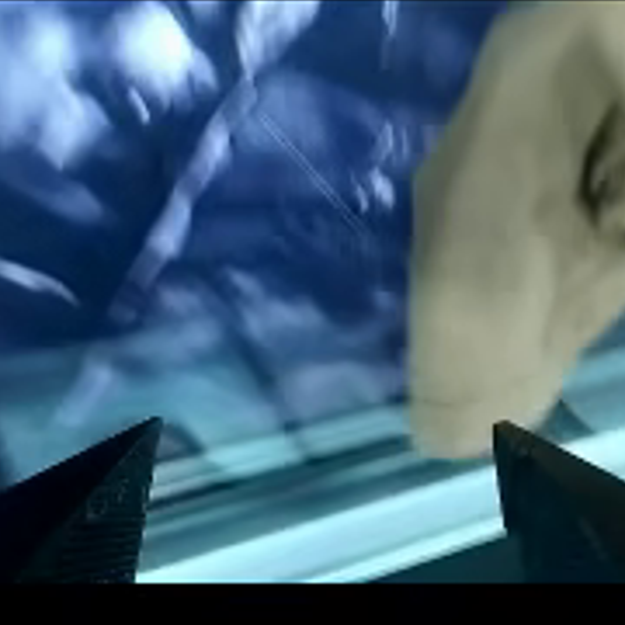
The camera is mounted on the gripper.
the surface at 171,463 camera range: 26.8cm
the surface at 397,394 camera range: 29.4cm
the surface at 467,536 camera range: 35.8cm
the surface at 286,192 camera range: 23.2cm
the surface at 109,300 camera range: 22.8cm
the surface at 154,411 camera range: 25.4cm
